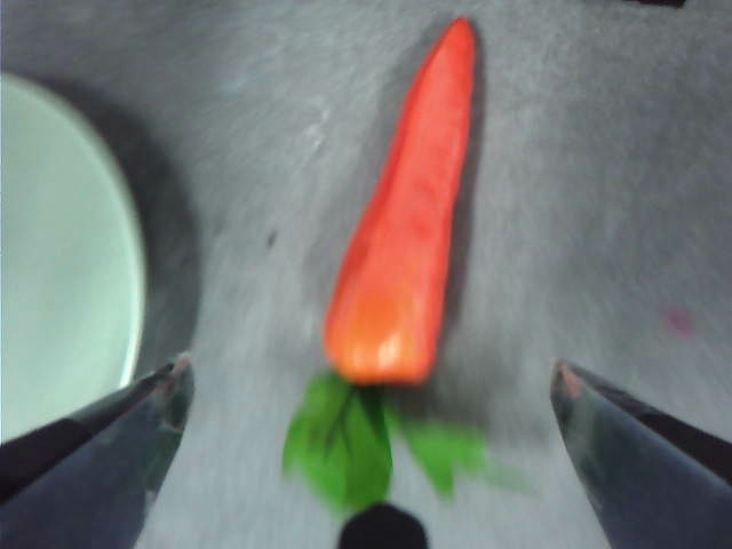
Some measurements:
the spot at pixel 628,519-the spot at pixel 81,74 closer to camera - The spot at pixel 628,519.
the spot at pixel 270,387 depth - 21.2 centimeters.
estimated depth of the spot at pixel 461,414 - 19.7 centimeters.
closer to viewer the spot at pixel 596,526 vs the spot at pixel 198,378 - The spot at pixel 596,526.
the spot at pixel 134,278 range from camera - 20.2 centimeters.
